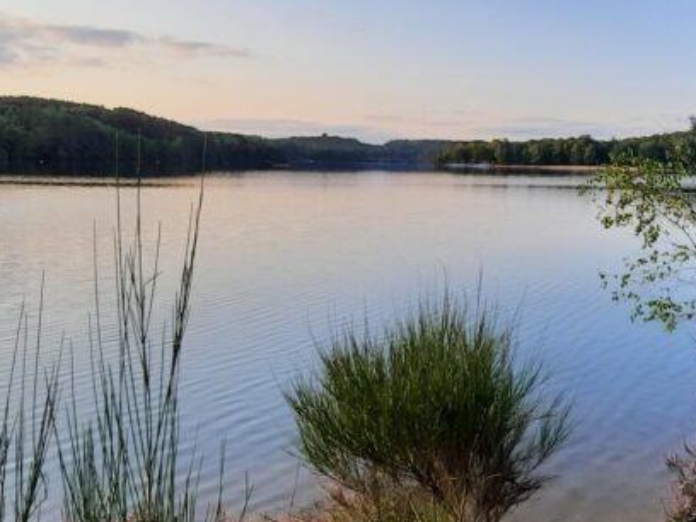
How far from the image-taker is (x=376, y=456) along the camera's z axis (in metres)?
4.83

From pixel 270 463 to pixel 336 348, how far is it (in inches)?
108

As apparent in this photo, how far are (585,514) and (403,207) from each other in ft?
120

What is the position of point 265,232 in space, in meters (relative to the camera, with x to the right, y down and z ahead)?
(-2.64, -0.96, 28.60)

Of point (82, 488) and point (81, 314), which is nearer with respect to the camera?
point (82, 488)

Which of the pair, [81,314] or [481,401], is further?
[81,314]

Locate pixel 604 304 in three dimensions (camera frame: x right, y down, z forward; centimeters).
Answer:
(491, 83, 1524)

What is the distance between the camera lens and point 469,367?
477cm

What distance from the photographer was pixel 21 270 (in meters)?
19.3

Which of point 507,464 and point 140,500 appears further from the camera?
point 507,464

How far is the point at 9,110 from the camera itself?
7612 centimetres

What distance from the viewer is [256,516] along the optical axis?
21.4ft

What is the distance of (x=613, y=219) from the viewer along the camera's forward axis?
8360mm

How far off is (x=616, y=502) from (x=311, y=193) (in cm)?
4894

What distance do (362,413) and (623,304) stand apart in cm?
1150

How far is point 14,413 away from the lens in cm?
914

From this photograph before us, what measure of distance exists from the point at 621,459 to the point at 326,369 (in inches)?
142

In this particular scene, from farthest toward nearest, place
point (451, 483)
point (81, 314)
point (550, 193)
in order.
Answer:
point (550, 193), point (81, 314), point (451, 483)

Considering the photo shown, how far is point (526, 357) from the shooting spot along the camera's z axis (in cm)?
1123

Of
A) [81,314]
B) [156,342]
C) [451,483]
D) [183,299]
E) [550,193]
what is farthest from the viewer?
[550,193]

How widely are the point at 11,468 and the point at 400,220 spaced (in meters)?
27.9

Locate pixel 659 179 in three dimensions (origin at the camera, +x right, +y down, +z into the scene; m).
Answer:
(3.00, -0.78, 7.60)

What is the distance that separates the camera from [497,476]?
486 centimetres
